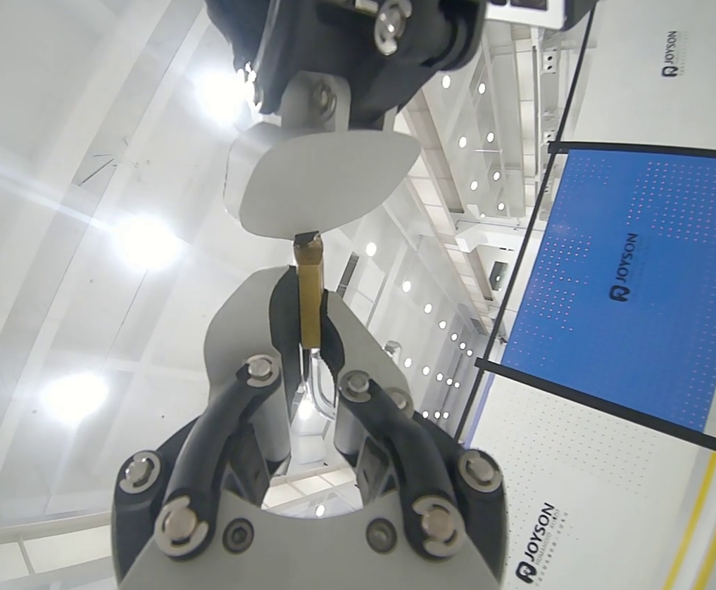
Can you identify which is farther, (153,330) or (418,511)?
(153,330)

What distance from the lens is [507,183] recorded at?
703.9cm

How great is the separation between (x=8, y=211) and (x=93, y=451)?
7.768 feet

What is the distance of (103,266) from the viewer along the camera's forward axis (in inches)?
99.35

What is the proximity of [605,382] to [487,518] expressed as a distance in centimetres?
171.3

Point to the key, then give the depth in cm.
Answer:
(306, 238), 13.3 cm

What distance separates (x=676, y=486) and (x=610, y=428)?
27.0cm

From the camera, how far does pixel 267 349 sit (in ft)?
0.32

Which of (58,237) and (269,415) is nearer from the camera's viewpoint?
(269,415)

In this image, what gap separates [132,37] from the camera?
2329 mm

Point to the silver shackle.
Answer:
(317, 385)

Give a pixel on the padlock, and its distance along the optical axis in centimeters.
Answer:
(310,297), 12.8 centimeters

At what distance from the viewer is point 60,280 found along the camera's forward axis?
7.468ft

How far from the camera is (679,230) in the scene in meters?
1.48

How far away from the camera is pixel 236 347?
9.9cm

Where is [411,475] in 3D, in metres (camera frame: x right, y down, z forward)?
(0.011, 0.039, 0.072)

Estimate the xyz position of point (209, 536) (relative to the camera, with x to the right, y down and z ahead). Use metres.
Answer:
(-0.027, 0.045, 0.057)

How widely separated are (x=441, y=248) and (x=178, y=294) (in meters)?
5.15

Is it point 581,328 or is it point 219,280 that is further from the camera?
point 219,280

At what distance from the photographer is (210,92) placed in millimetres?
2882
